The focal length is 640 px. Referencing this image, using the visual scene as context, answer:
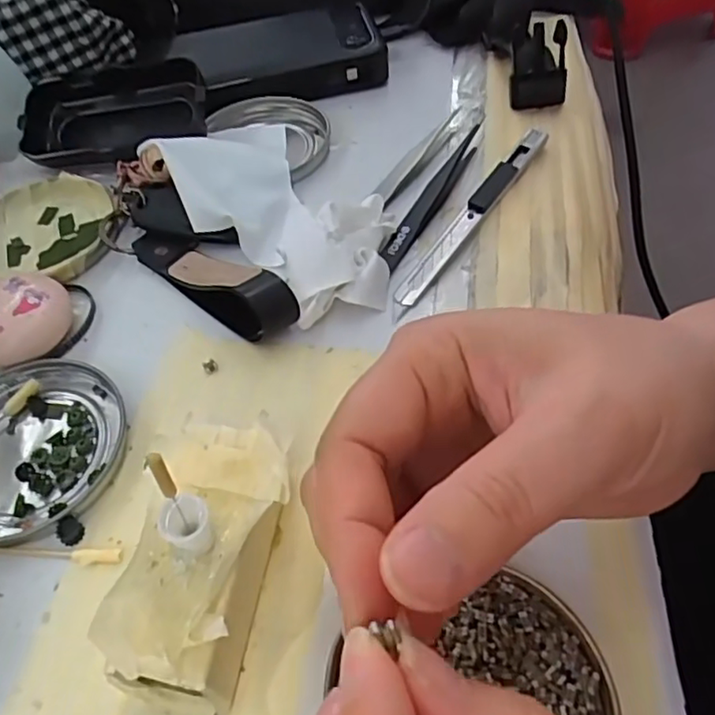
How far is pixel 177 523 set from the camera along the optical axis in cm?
18.7

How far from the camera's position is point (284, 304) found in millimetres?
267

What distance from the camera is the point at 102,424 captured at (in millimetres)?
258

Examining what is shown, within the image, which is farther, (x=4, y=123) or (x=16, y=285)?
(x=4, y=123)

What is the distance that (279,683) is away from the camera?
19.7 centimetres

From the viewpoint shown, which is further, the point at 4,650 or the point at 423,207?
the point at 423,207

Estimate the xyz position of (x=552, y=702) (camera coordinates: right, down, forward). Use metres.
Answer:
(0.055, 0.097, 0.185)

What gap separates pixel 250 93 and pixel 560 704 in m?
0.343

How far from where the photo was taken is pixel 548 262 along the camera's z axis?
0.292m

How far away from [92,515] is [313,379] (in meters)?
0.100

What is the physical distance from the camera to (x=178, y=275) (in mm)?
299

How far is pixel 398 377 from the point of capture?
0.523 feet

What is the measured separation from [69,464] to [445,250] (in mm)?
188

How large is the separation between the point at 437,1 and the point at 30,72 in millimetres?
261

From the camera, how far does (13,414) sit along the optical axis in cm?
26.1

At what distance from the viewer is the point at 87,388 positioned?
270 mm

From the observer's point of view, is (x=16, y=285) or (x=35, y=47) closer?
(x=16, y=285)

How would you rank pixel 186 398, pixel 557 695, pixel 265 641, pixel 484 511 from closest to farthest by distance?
pixel 484 511 < pixel 557 695 < pixel 265 641 < pixel 186 398

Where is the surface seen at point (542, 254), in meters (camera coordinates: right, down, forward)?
(0.085, -0.047, 0.294)

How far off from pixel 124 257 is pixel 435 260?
15.4 cm

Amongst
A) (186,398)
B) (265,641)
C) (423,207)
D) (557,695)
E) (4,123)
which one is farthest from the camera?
(4,123)

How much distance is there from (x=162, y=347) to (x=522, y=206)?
185 mm

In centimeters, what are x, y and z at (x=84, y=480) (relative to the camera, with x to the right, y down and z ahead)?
(-10.5, 4.7, 24.2)
